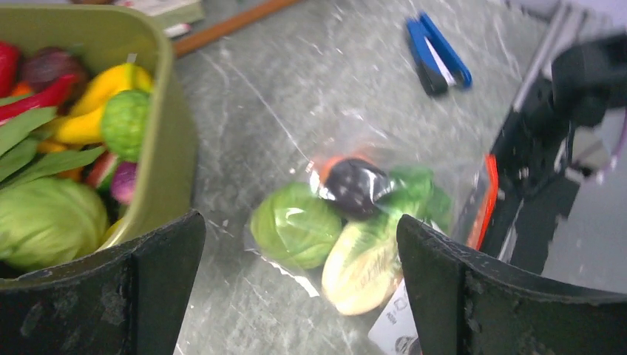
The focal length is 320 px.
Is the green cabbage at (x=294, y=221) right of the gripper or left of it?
Left
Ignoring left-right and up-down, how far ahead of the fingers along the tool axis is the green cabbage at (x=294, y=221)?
90 mm
